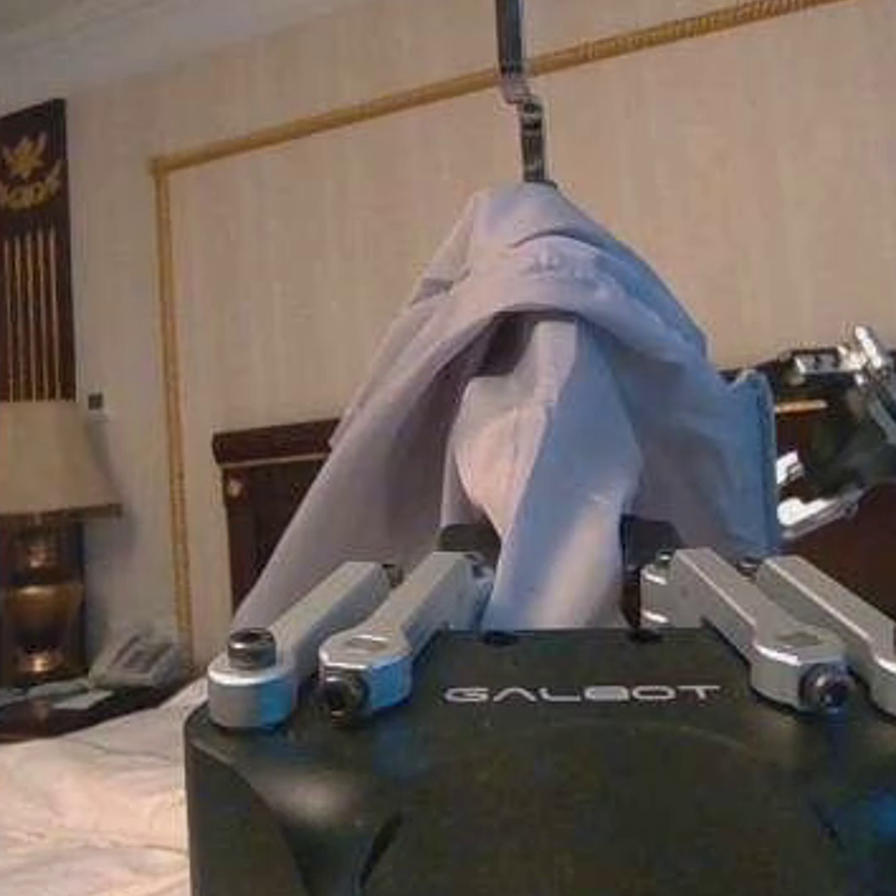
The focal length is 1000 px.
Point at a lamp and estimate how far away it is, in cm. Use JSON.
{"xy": [34, 484], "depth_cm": 253.0}
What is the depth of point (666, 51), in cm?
226.1
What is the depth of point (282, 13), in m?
2.731
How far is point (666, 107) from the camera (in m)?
2.249
